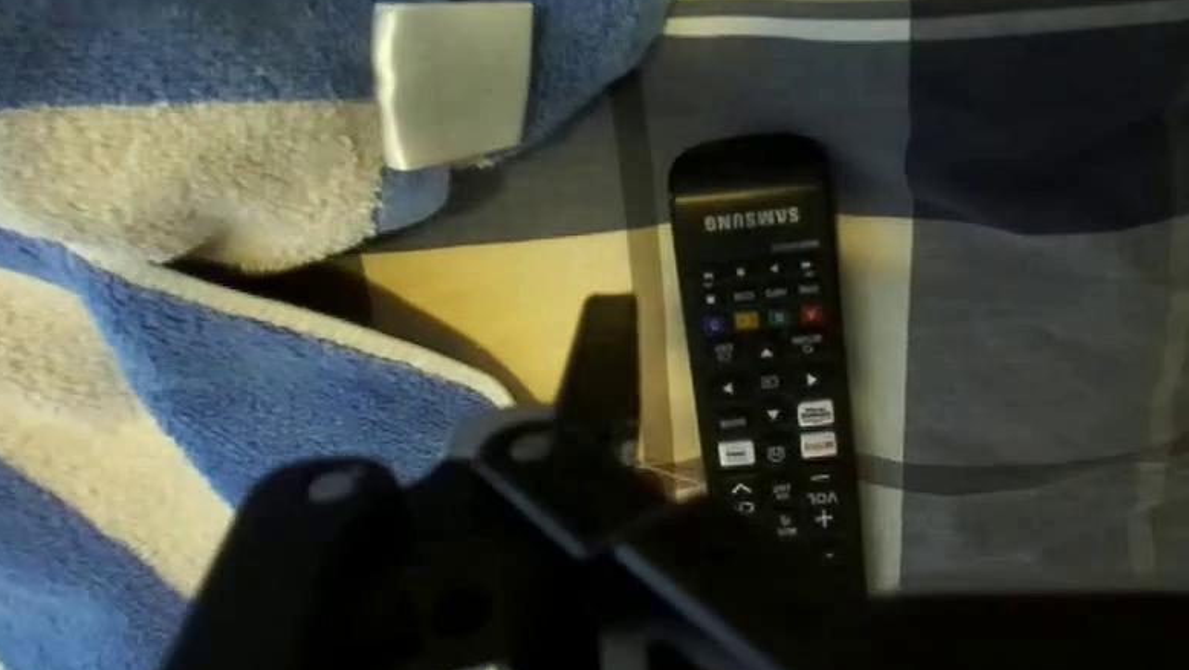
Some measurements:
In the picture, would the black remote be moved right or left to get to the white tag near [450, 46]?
Left

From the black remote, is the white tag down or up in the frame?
Up

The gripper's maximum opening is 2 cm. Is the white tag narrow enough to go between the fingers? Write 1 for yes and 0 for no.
0

